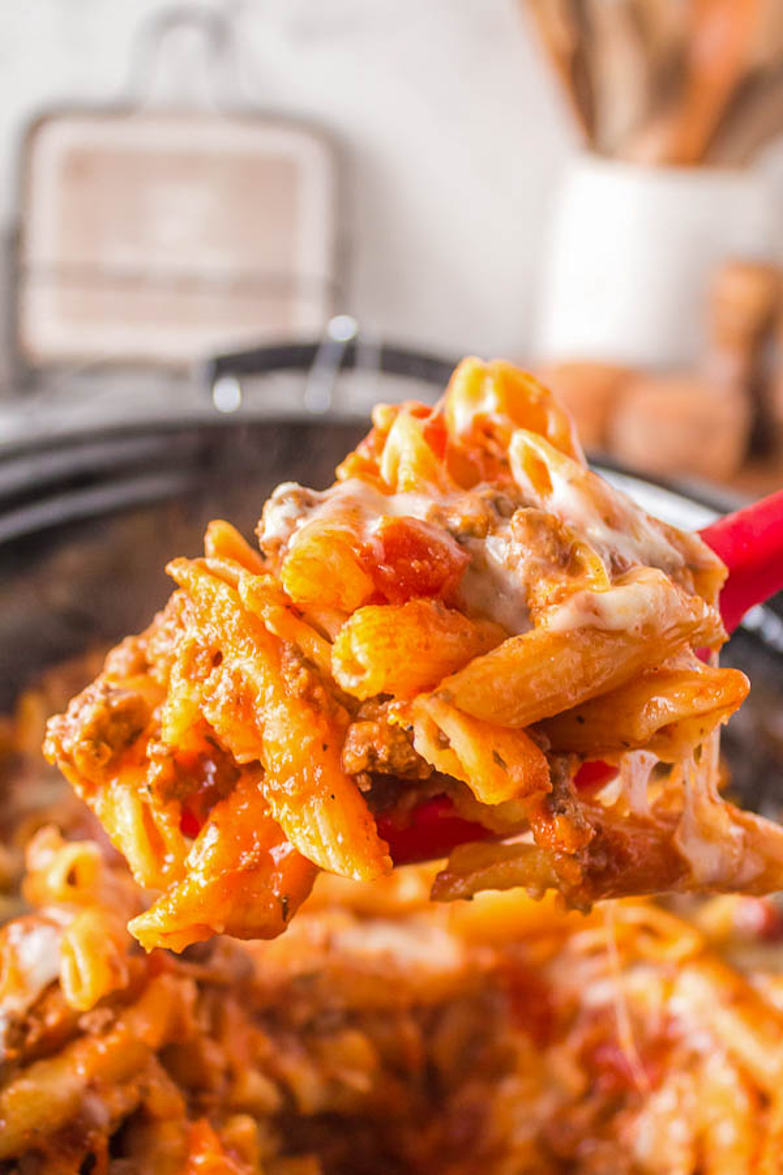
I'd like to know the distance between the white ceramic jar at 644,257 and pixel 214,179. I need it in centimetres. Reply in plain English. Approximately 28.9 cm.
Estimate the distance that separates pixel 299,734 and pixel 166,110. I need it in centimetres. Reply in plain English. roughly 77.4 cm
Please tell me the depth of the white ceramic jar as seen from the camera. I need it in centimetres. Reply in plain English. About 104.8 cm from the camera.
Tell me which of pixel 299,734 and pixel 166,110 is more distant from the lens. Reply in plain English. It's pixel 166,110.
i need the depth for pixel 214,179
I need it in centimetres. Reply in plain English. That's 113.9 cm.
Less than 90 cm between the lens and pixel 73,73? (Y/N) N
